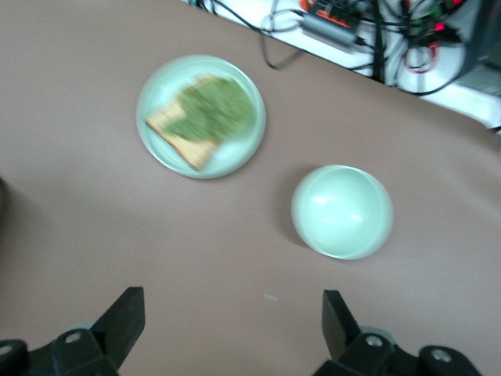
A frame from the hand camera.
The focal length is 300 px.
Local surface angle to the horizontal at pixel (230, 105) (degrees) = 6
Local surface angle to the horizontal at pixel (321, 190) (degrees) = 31
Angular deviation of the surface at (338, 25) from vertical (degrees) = 88
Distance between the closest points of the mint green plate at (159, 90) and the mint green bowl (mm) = 89
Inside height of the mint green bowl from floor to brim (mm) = 35
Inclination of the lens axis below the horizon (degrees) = 83
